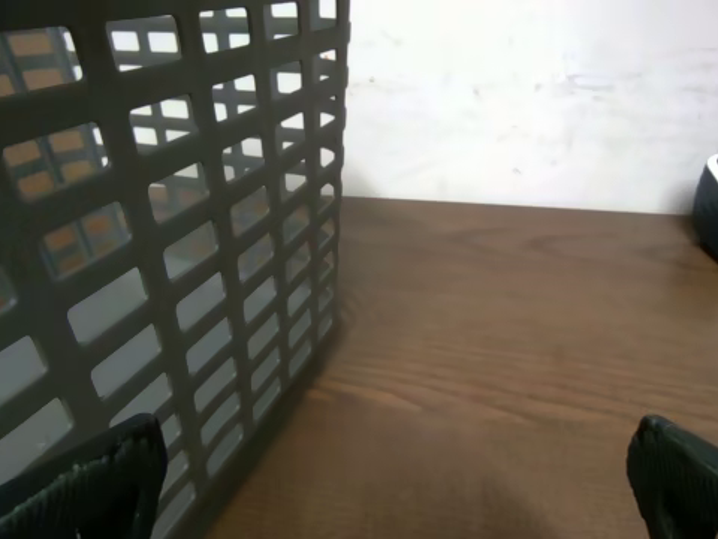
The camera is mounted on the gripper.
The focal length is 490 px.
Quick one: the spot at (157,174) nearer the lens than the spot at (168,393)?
Yes.
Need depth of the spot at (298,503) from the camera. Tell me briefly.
That's 0.272 m.
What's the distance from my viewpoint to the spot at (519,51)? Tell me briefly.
Approximately 0.517 m.
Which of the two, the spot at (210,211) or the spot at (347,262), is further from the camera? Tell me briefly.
My answer is the spot at (347,262).
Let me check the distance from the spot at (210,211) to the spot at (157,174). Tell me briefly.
Looks like 0.030 m.
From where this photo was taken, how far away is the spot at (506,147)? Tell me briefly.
Depth: 0.571 m.
